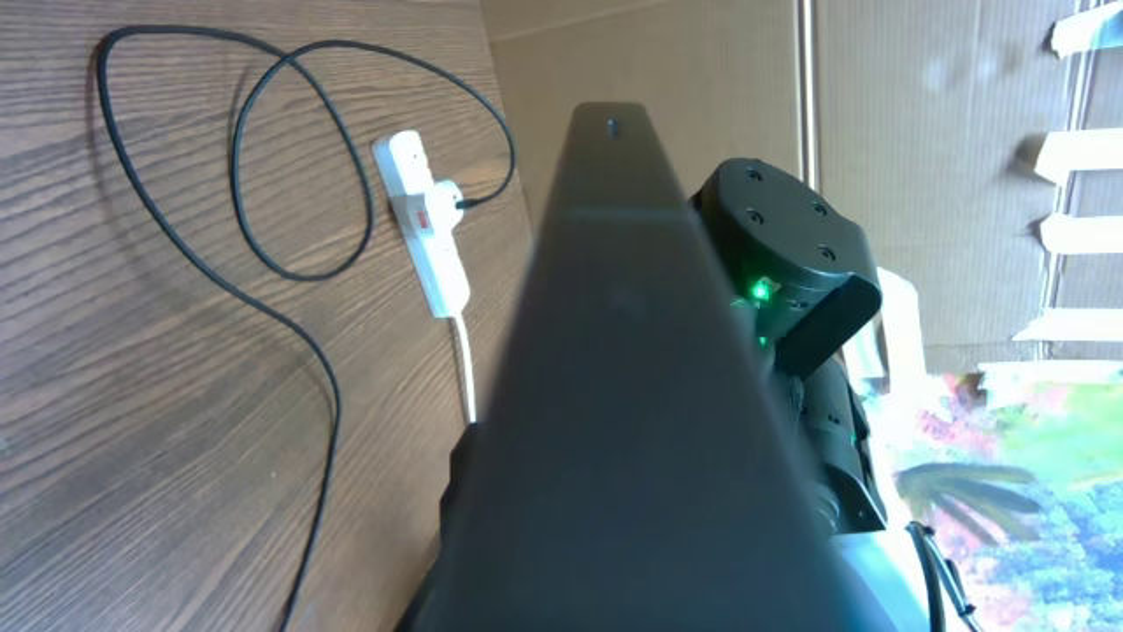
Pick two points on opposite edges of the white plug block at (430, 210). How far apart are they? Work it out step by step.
Actual size ~ 20.4 cm
Endpoints: (401, 133), (465, 304)
Apparent size = sqrt((465 - 401)**2 + (304 - 133)**2) = 183 px
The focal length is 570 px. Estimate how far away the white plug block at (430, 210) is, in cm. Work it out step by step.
Distance from the camera = focal length * actual size / apparent size = 570 * 20.4 / 183 = 63.5 cm
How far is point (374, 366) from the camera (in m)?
0.555
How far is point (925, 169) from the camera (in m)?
0.772
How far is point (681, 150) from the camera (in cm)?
84.8
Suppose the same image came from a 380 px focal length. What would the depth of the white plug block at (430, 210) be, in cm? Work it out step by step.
Distance from the camera = focal length * actual size / apparent size = 380 * 20.4 / 183 = 42.4 cm
